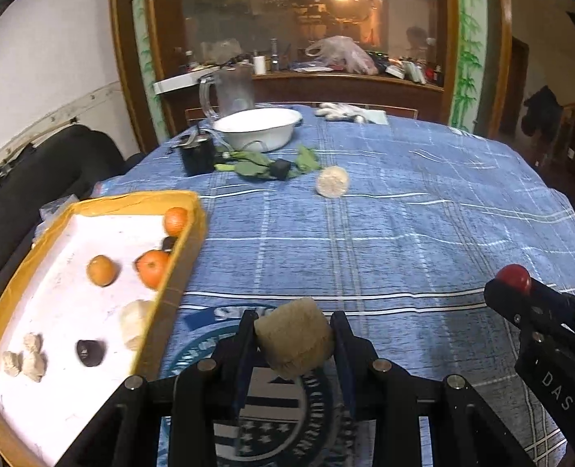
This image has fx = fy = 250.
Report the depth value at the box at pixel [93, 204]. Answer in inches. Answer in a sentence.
The camera sees the box at pixel [93, 204] at a depth of 10.5 in.

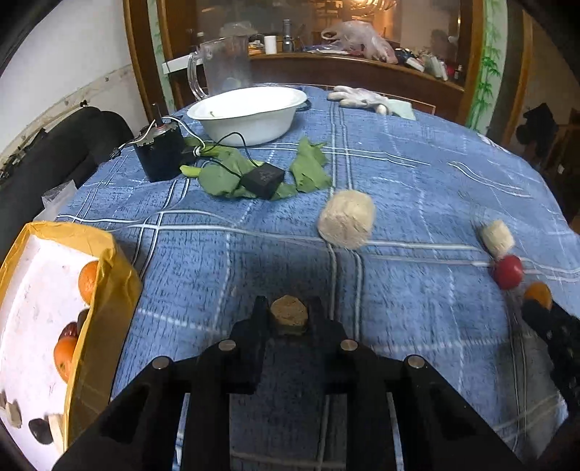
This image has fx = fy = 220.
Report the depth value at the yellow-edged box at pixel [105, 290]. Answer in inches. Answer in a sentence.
The camera sees the yellow-edged box at pixel [105, 290] at a depth of 3.8 in.

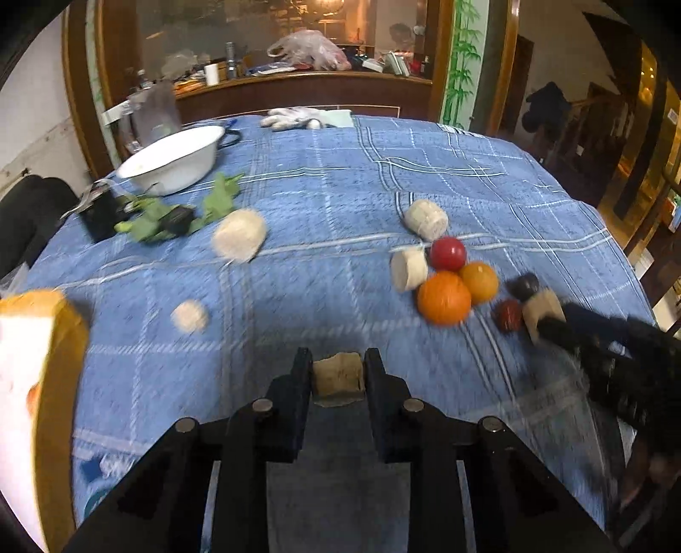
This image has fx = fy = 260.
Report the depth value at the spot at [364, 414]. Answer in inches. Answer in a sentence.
The camera sees the spot at [364, 414] at a depth of 5.0 in.

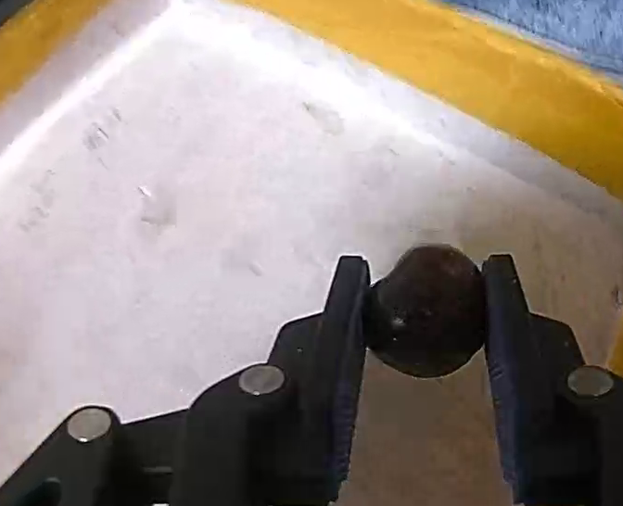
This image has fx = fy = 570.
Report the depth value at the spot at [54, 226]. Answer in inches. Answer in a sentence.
The camera sees the spot at [54, 226] at a depth of 7.5 in.

